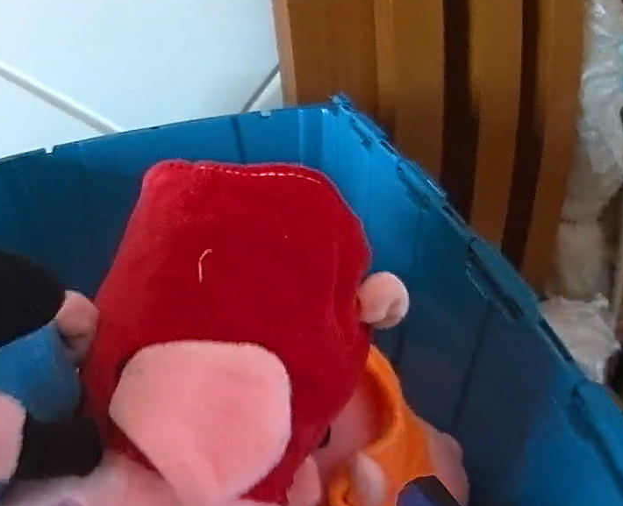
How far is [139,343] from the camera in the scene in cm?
14.0

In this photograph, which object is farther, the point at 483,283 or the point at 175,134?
the point at 175,134

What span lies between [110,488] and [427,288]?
27.5cm

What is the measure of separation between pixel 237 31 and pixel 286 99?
0.121 metres

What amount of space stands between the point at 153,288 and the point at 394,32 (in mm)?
585

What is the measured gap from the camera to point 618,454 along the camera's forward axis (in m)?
0.186

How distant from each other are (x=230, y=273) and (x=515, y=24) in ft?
2.327

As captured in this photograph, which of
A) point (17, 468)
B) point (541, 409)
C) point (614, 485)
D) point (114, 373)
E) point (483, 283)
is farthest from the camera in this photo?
point (483, 283)

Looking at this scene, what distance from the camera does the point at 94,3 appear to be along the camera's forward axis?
0.613 m

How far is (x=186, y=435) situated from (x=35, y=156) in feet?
1.583

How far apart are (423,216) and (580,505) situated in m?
0.215

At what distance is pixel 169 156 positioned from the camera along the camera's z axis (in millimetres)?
542

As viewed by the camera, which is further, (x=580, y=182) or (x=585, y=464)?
(x=580, y=182)

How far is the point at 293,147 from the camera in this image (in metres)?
0.572

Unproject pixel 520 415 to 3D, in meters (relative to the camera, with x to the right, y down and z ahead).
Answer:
(0.111, 0.077, 0.254)

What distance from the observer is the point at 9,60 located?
1.967 ft

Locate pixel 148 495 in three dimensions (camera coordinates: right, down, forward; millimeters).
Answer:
(-40, 62, 124)

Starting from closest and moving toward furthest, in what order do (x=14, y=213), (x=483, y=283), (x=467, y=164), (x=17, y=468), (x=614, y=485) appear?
(x=17, y=468) → (x=614, y=485) → (x=483, y=283) → (x=14, y=213) → (x=467, y=164)

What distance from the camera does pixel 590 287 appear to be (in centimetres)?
96.4

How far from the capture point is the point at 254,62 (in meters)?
0.737

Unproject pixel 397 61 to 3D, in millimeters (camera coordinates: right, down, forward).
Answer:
(119, -242, 658)

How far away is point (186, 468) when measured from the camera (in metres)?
0.119

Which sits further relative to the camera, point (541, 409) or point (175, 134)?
point (175, 134)
